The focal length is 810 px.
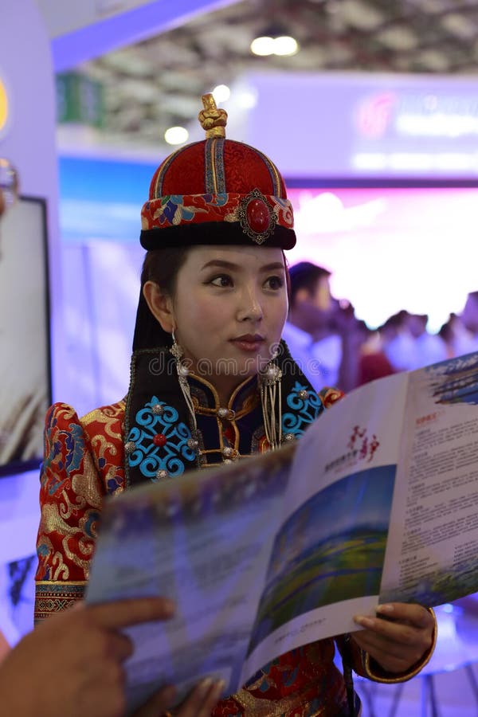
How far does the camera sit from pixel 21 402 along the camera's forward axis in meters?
2.72

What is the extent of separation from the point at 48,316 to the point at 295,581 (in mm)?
2140

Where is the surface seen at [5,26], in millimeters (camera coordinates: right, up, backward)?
(-777, 1102, -2684)

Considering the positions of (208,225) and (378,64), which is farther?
(378,64)

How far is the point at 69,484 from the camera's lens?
1112 mm

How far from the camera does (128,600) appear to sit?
669 mm

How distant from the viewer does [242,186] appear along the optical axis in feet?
3.79

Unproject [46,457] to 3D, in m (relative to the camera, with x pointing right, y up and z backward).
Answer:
(-0.28, -0.14, -1.17)

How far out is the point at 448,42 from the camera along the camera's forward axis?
25.4 feet

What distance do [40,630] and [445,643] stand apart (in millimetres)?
2014

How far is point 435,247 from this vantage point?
3.58 meters

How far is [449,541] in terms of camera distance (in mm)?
992

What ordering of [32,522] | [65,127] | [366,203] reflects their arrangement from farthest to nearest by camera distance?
[65,127] → [366,203] → [32,522]

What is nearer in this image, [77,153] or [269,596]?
[269,596]

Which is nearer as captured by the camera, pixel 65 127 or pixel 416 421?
pixel 416 421

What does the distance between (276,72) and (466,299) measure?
50.6 inches

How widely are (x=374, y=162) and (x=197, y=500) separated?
121 inches

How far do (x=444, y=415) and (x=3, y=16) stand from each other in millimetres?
2336

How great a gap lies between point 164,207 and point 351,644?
2.27 feet

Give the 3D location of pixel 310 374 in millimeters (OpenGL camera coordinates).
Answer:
(292, -64, -3305)

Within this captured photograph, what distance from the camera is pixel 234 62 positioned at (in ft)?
26.4

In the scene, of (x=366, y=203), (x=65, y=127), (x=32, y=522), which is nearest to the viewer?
(x=32, y=522)

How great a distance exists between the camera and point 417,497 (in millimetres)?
943
